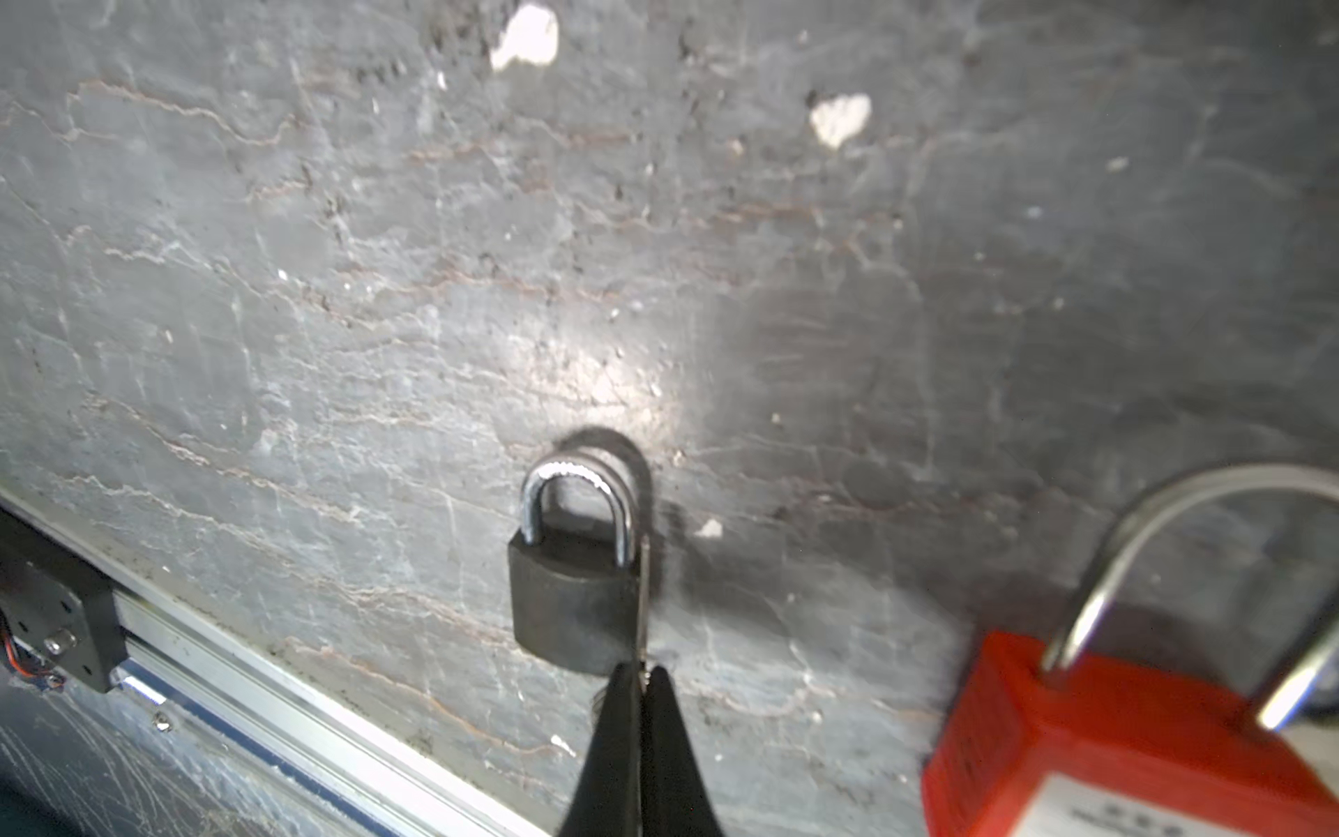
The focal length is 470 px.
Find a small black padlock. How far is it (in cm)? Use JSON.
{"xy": [574, 573], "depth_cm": 9.9}
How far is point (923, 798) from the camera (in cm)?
10.2
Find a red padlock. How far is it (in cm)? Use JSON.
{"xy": [1095, 745], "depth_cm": 7.0}
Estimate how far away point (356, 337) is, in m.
0.111
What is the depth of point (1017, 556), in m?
0.083
